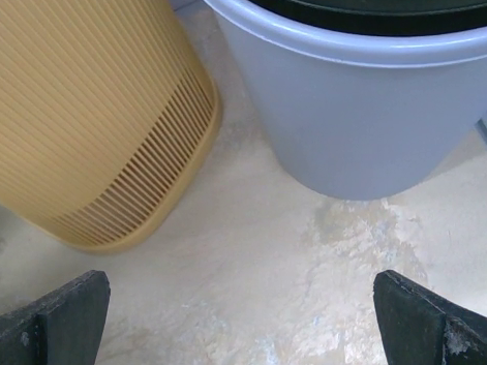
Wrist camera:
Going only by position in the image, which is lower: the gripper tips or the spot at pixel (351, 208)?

The gripper tips.

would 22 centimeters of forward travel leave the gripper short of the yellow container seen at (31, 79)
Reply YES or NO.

NO

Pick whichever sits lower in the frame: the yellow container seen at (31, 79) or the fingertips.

The fingertips.

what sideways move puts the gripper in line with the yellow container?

12 centimeters left.

